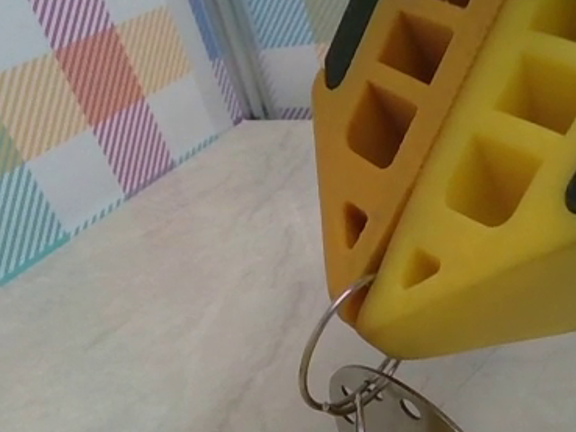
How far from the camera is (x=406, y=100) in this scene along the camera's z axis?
3.34 inches

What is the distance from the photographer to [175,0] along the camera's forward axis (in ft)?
2.697

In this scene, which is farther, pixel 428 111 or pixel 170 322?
pixel 170 322

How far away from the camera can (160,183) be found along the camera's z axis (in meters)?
0.737

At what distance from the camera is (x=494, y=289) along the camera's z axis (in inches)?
2.95

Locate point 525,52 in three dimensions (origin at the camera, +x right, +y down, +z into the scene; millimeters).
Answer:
(29, -20, 74)

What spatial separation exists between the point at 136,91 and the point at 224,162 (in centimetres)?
14.5

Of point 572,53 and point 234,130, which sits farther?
point 234,130

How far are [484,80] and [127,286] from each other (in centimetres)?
49.8

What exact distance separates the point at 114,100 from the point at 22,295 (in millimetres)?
273

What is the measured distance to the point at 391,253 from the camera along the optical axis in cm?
8.3

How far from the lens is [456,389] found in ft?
1.077

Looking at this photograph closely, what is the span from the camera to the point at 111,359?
1.482 feet

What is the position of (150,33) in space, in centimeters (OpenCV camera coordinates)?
(-16.7, -22.4, 79.2)

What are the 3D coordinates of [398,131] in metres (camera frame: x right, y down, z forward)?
(0.017, -0.013, 0.095)

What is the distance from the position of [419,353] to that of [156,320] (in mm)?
411

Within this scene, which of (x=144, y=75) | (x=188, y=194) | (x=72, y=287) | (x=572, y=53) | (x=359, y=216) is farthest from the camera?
(x=144, y=75)

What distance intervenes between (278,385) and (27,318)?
0.272 meters

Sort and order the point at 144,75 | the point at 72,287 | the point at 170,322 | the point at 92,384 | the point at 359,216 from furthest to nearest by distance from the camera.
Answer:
the point at 144,75
the point at 72,287
the point at 170,322
the point at 92,384
the point at 359,216

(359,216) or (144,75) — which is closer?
(359,216)

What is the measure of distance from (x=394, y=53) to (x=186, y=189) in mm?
623

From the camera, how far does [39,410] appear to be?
42.2 cm

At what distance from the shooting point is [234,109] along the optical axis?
0.913 metres
